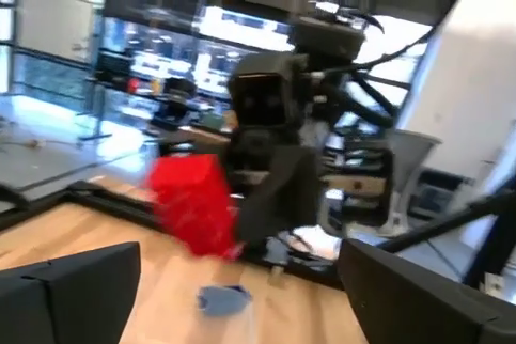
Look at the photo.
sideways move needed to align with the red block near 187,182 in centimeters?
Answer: 2.1 left
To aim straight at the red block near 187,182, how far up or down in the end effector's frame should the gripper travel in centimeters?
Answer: 0.4 up
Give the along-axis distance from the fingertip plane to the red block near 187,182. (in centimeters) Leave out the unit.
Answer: 6.4
